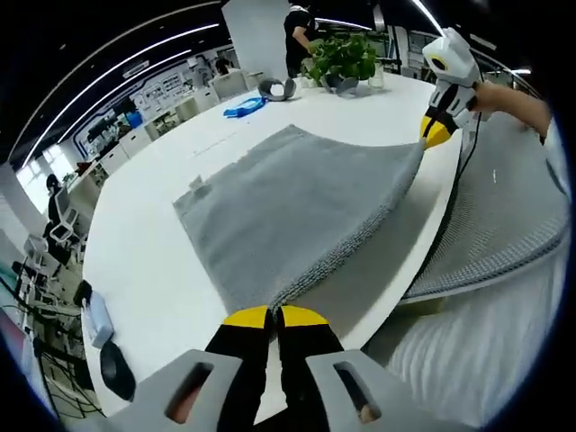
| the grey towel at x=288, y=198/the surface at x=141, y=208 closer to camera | the grey towel at x=288, y=198 |
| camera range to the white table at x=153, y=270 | 25.3 cm |
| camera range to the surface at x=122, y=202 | 44.5 cm |
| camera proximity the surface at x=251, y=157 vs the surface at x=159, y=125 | the surface at x=251, y=157 |
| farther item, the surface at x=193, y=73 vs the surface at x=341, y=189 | the surface at x=193, y=73 |
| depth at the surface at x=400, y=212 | 23.6 cm |
